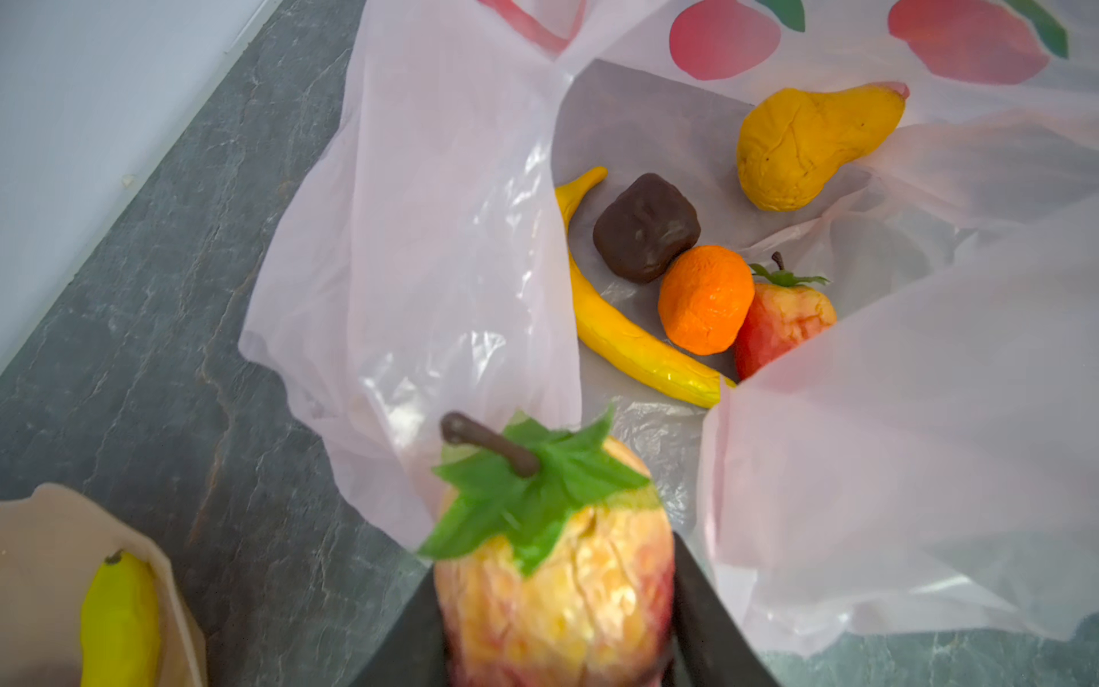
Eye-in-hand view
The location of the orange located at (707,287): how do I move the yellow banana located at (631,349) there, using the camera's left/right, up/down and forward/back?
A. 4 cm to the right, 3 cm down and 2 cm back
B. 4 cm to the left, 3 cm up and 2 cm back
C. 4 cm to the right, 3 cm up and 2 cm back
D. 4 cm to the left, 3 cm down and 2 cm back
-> C
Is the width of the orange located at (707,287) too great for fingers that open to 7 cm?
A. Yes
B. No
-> B
